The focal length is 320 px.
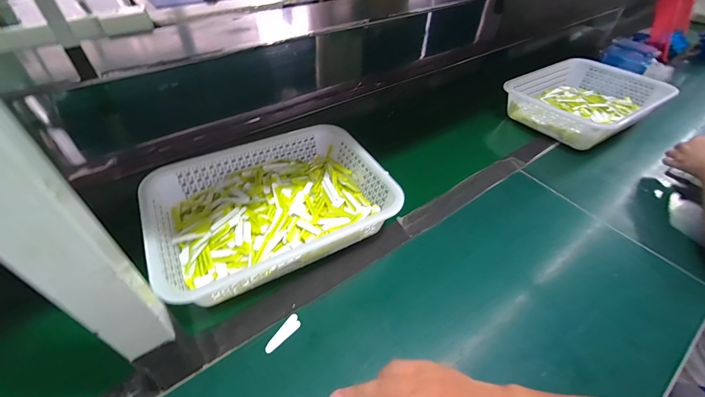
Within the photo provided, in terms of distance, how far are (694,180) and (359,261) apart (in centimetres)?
72.3

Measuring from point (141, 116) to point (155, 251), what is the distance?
0.869m

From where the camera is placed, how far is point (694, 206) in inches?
24.17

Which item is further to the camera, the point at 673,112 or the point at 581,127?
the point at 673,112

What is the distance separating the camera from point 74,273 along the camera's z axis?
218mm

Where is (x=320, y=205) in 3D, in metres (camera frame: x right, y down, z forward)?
(-0.055, 0.012, 0.534)

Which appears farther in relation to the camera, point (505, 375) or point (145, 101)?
point (145, 101)

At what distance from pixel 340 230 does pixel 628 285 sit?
44.9 centimetres

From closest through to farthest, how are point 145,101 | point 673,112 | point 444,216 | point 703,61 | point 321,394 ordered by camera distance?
point 321,394 < point 444,216 < point 673,112 < point 145,101 < point 703,61

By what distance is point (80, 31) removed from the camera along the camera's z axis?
1.194 m

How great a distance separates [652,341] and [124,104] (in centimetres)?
136.4

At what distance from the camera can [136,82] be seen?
1018mm

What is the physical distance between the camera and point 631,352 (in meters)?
0.416

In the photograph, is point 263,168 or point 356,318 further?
point 263,168

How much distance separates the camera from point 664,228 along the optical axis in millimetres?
581

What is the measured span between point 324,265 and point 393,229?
0.442ft

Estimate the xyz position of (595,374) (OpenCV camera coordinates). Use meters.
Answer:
(0.304, 0.220, 0.395)

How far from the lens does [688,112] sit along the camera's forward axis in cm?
89.7

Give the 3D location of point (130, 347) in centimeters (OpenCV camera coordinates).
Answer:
(-20.3, 13.7, 28.9)

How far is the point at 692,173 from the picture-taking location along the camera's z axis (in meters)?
0.626

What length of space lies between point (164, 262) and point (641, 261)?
2.375 feet

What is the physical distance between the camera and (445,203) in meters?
0.588

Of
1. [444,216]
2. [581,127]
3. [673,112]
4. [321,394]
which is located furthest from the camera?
[673,112]
